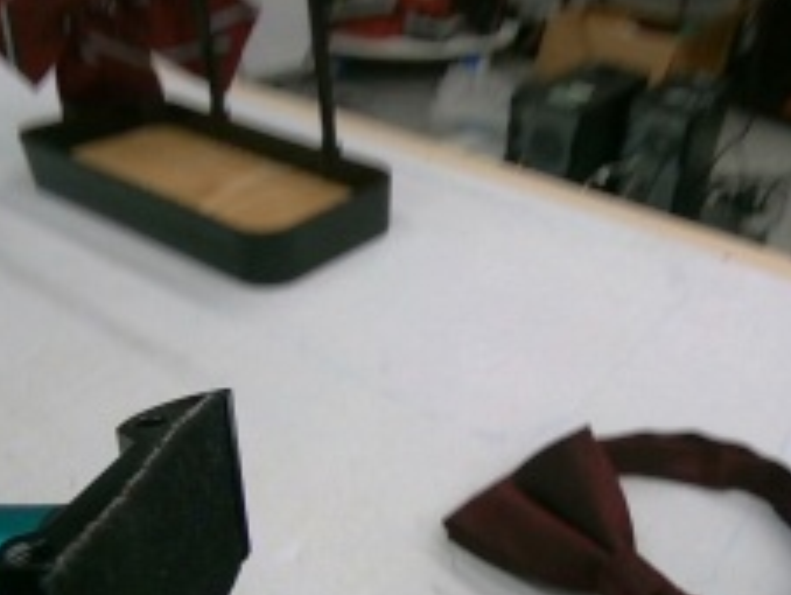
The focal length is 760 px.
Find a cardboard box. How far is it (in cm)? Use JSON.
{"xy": [603, 33], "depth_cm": 241.1}
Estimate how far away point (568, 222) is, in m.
0.425
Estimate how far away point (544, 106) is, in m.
1.570
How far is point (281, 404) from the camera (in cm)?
28.5
